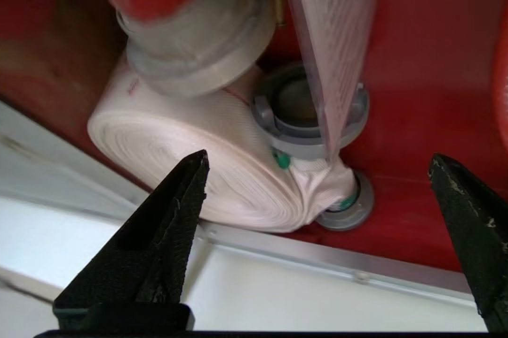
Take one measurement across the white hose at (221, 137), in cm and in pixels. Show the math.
True size ~ 29.5 cm
Opposite edges: (115, 72), (330, 204)
Size in the image = sqrt((330 - 115)**2 + (204 - 72)**2) = 252 px
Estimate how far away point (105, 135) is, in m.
0.284
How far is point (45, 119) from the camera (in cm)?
27.1
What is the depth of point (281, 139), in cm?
27.2
